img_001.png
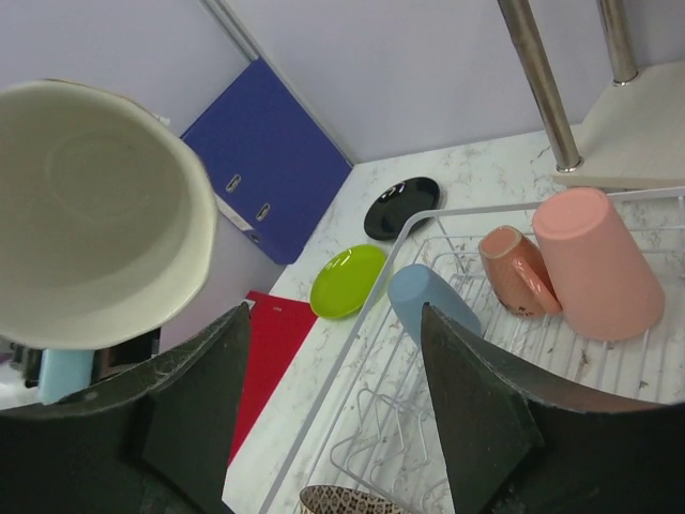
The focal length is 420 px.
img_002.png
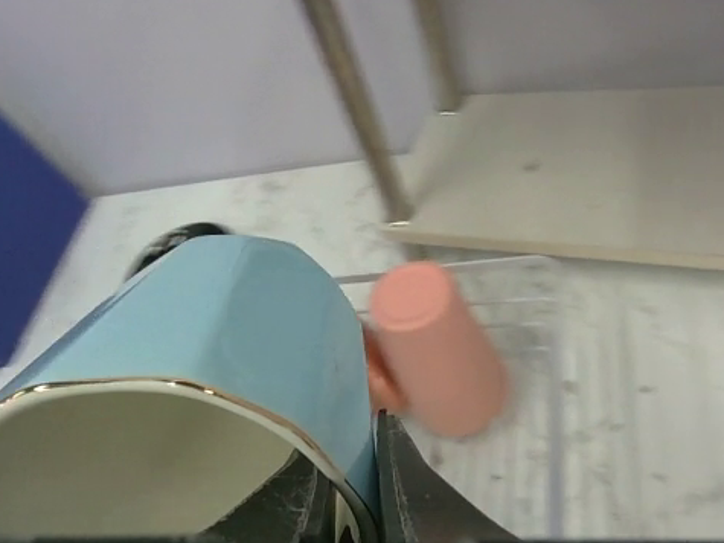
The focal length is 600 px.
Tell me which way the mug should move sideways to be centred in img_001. left
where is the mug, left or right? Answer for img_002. left
